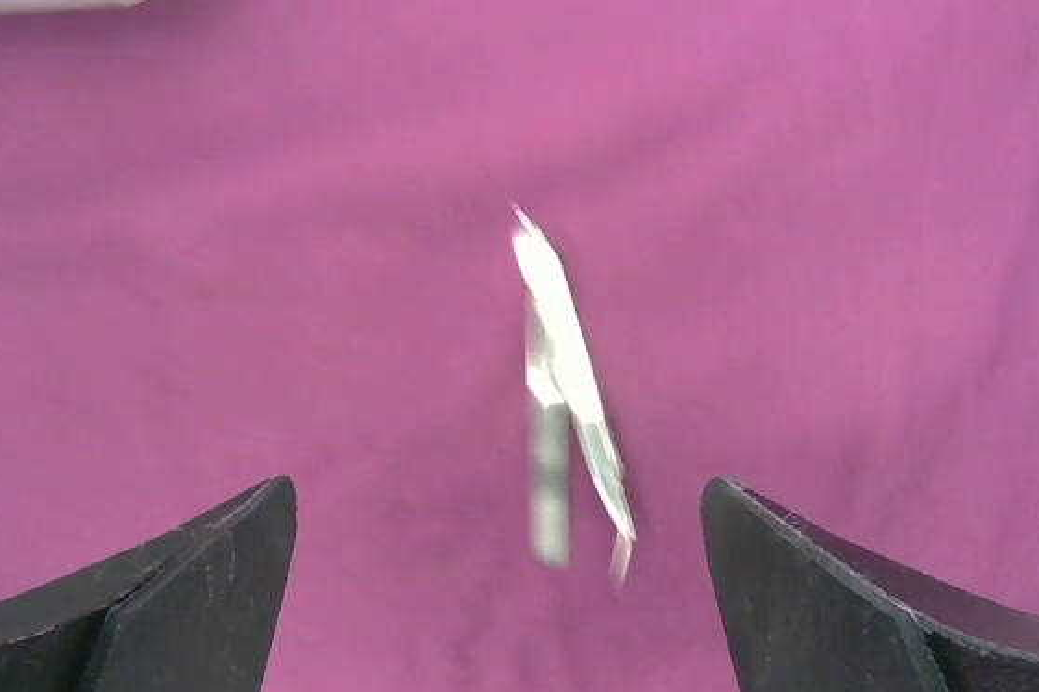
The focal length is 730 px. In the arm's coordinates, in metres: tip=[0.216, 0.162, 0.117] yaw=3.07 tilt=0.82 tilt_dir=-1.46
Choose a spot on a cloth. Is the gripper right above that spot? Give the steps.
Cloth: pixel (207, 261)
Where the gripper would land: (560, 441)
Offset right in the image ~ -0.130 m
Offset up in the image ~ 0.065 m
Image right, in the arm's axes = (cos(yaw), sin(yaw)) = (cos(3.07), sin(3.07)) = (-0.997, 0.072)
Image up, in the arm's axes = (-sin(yaw), cos(yaw)) = (-0.072, -0.997)
Move = offset right * image right + offset up * image up = -0.130 * (-0.997, 0.072) + 0.065 * (-0.072, -0.997) = (0.125, -0.074) m
Target = tip + move = (0.216, 0.162) + (0.125, -0.074) = (0.341, 0.088) m
Length of the move = sqrt(0.125**2 + (-0.074)**2) = 0.145 m
Lined up (within 0.02 m)? 0.145 >= 0.02, so no
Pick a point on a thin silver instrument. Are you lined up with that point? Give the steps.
Thin silver instrument: pixel (561, 382)
Where the gripper would land: (560, 441)
Offset right in the image ~ 0.000 m
Offset up in the image ~ 0.021 m
Image right, in the arm's axes = (cos(yaw), sin(yaw)) = (cos(3.07), sin(3.07)) = (-0.997, 0.072)
Image up, in the arm's axes = (-sin(yaw), cos(yaw)) = (-0.072, -0.997)
Move = offset right * image right + offset up * image up = 0.000 * (-0.997, 0.072) + 0.021 * (-0.072, -0.997) = (-0.002, -0.021) m
Target = tip + move = (0.216, 0.162) + (-0.002, -0.021) = (0.214, 0.141) m
Length of the move = sqrt((-0.002)**2 + (-0.021)**2) = 0.021 m
Lined up (within 0.02 m)? 0.021 >= 0.02, so no
